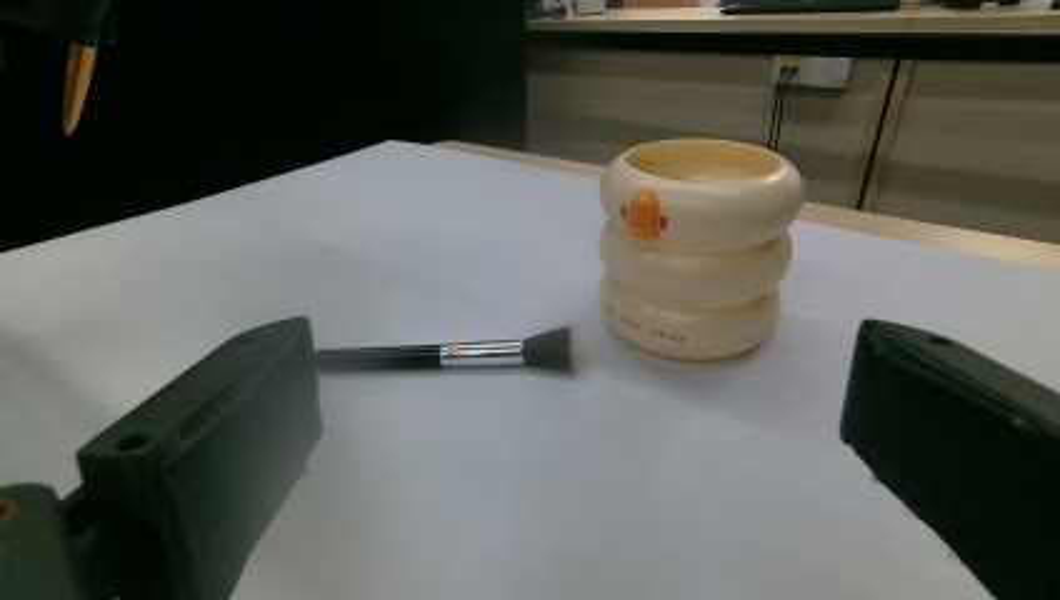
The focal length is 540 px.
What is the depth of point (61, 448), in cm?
26.1
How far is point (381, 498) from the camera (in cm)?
22.6
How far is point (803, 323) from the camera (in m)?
0.320
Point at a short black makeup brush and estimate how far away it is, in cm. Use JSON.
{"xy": [448, 353], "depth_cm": 29.6}
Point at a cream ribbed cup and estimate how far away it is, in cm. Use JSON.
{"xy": [701, 246], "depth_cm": 25.2}
